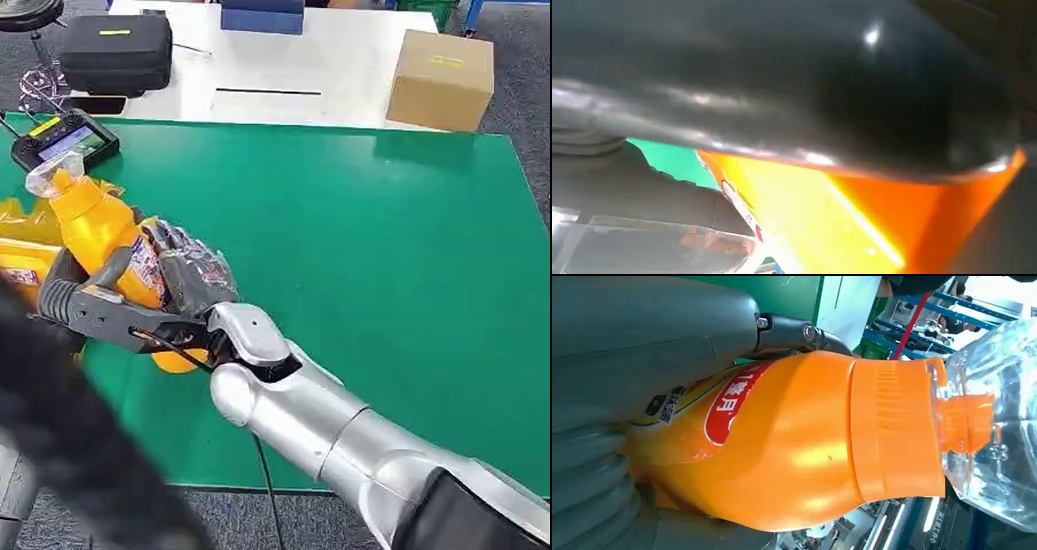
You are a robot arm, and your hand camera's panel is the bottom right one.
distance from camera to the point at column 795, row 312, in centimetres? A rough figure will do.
65
